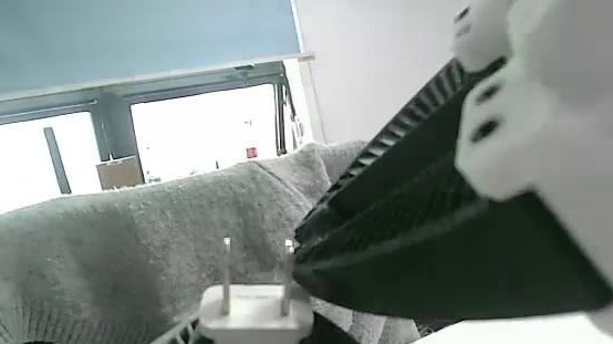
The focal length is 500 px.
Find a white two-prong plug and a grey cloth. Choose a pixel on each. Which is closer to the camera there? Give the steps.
White two-prong plug: pixel (257, 324), depth ~ 10.9 cm
Grey cloth: pixel (90, 272), depth ~ 38.4 cm
Compare the depths: 10.9 < 38.4
Closer to the camera: white two-prong plug
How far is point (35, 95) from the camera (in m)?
1.758
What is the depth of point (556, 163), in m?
0.073
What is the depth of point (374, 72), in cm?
225.6
